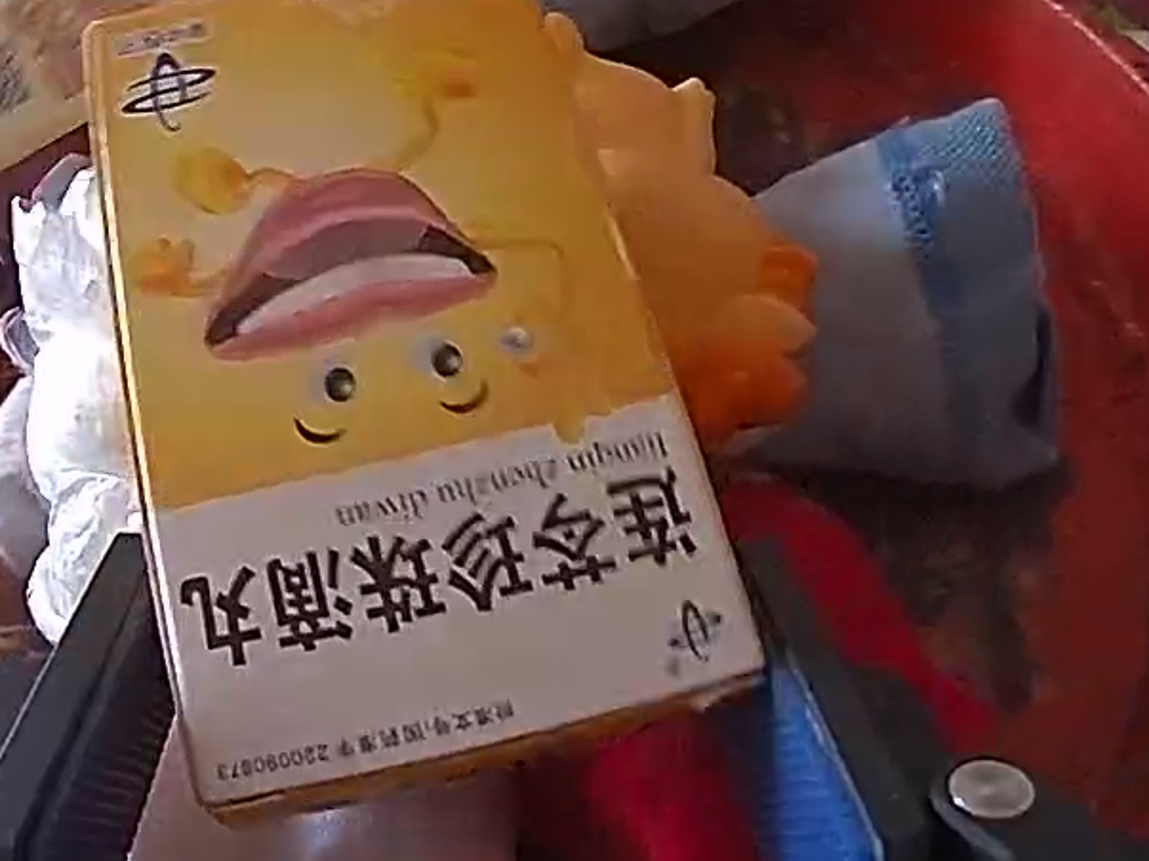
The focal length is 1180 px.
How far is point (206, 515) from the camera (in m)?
0.098
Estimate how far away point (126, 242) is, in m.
0.111
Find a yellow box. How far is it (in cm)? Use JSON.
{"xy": [420, 461], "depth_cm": 10.1}
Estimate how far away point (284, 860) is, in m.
0.121
